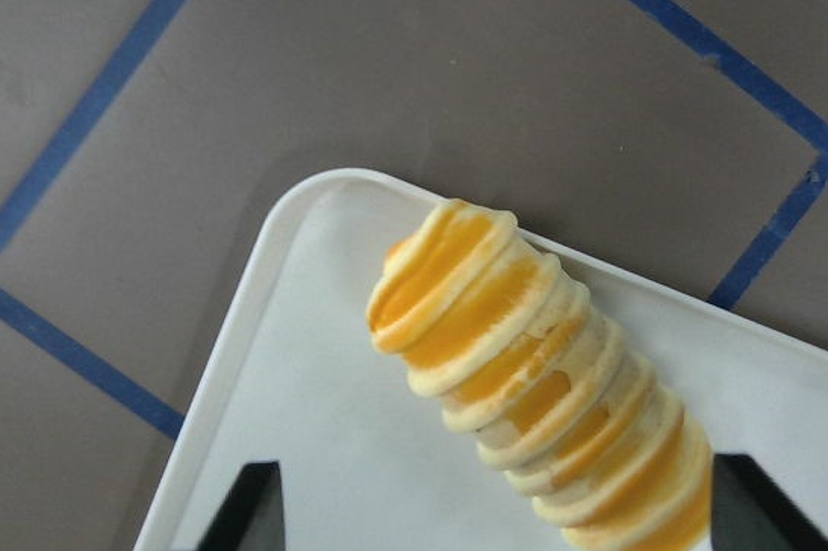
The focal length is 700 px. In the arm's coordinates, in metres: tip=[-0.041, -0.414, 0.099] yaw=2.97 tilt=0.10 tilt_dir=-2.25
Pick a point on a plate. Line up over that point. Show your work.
Plate: at (392, 495)
Spot straight below the gripper: (468, 395)
Gap right in the image ≈ -0.026 m
Gap up in the image ≈ -0.049 m
Image right, in the arm's axes = (cos(yaw), sin(yaw)) = (cos(2.97), sin(2.97)) = (-0.985, 0.171)
Image up, in the arm's axes = (-sin(yaw), cos(yaw)) = (-0.171, -0.985)
Move = gap right * image right + gap up * image up = -0.026 * (-0.985, 0.171) + (-0.049) * (-0.171, -0.985) = (0.034, 0.044) m
Goal = tip + move = (-0.041, -0.414) + (0.034, 0.044) = (-0.007, -0.370) m
Length of the move = sqrt(0.034^2 + 0.044^2) = 0.056 m
Already lined up (within 0.02 m)? 0.056 >= 0.02, so no
